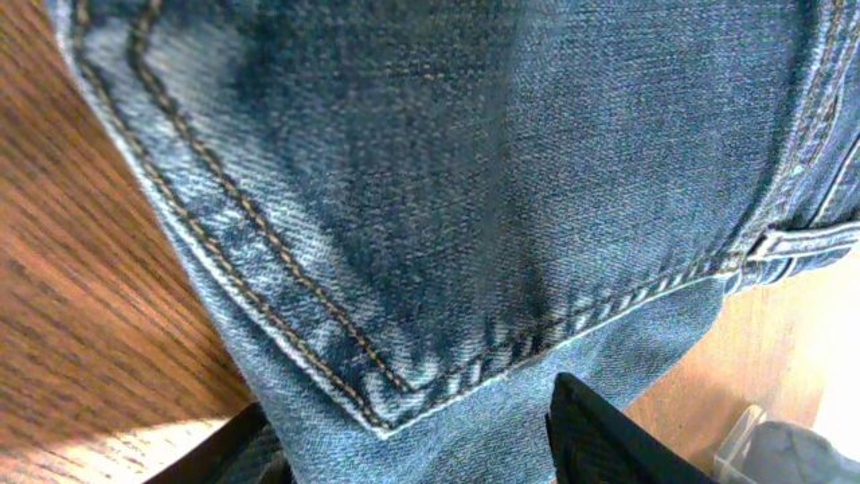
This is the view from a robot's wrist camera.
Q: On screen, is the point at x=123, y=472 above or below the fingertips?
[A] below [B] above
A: A
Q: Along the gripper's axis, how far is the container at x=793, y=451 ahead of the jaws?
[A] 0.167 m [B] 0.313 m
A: A
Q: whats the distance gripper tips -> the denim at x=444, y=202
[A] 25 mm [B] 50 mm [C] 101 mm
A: B
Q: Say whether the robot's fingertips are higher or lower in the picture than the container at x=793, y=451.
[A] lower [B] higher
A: B
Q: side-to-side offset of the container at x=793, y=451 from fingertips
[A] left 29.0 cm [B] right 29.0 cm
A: B
